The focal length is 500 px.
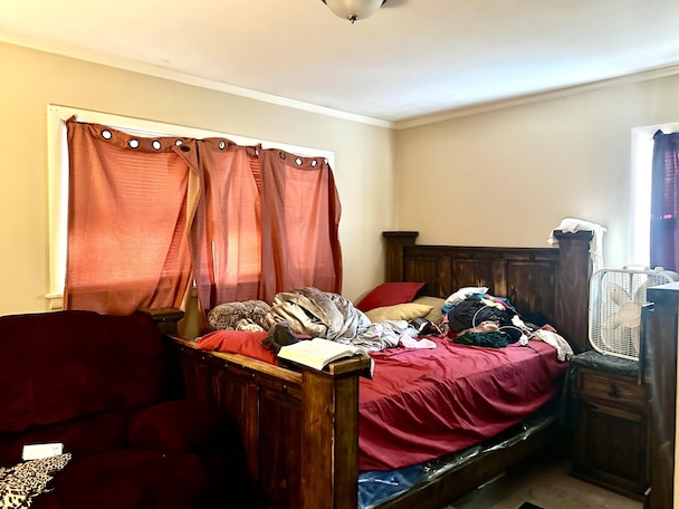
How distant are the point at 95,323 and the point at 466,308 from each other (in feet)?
7.82

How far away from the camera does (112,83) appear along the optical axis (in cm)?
297

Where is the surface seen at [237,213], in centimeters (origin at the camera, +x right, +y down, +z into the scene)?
(-72, -29, 352)

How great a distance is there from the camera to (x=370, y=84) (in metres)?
3.49

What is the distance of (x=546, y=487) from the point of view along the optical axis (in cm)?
289

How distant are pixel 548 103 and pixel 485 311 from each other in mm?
1667

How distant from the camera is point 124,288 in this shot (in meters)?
3.01

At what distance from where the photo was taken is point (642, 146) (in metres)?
3.38

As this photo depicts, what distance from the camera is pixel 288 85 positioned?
11.5 feet

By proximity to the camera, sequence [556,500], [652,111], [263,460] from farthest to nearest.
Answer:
[652,111]
[556,500]
[263,460]

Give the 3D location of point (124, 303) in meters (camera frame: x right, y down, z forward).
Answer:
(-1.31, 0.30, 3.01)

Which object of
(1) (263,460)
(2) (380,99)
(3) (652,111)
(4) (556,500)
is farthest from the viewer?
(2) (380,99)

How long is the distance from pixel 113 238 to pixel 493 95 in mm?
2876

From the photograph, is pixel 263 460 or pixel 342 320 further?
pixel 342 320

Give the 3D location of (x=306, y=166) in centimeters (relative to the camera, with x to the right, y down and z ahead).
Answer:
(-26, -70, 398)

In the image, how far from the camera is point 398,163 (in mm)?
4785

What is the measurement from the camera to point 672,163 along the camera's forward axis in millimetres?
3200

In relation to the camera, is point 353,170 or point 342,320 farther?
point 353,170

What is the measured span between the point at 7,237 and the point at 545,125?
3.64m

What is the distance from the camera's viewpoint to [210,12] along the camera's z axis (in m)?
2.35

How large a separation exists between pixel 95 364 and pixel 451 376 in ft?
5.82

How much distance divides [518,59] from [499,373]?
186 centimetres

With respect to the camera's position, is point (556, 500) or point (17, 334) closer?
point (17, 334)
